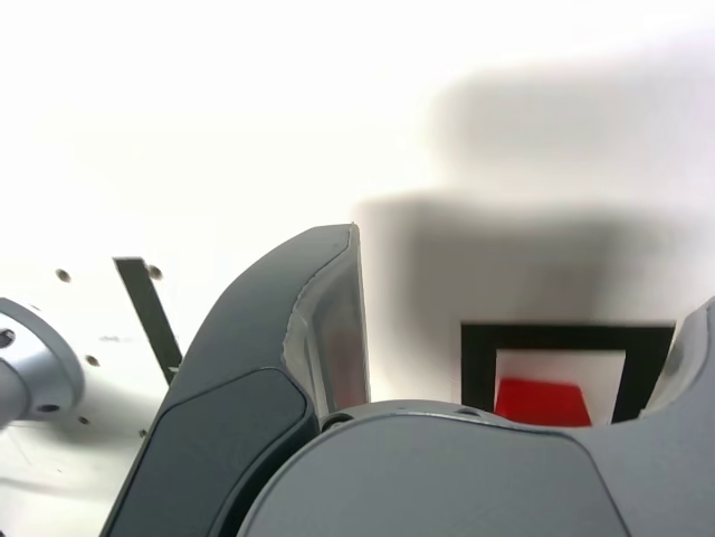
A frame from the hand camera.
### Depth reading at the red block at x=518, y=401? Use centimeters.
~21.9 cm.

